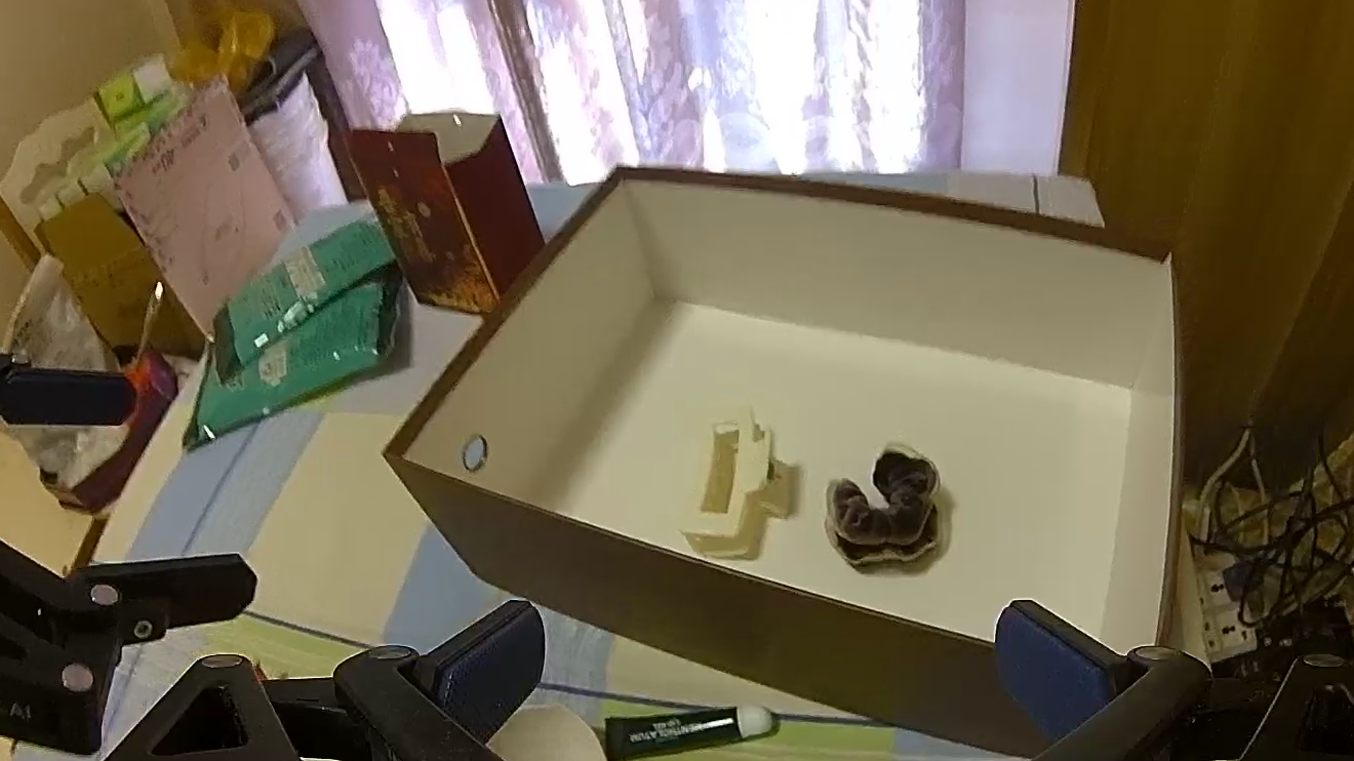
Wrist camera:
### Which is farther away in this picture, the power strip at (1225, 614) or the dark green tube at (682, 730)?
The power strip is further.

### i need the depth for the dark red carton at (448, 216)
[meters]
The depth is 0.486 meters.

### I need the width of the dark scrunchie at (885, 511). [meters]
Looks like 0.057 meters.

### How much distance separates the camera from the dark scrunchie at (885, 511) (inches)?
Somewhere near 14.9 inches.

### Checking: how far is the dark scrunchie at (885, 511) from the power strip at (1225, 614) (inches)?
Close to 18.0 inches.

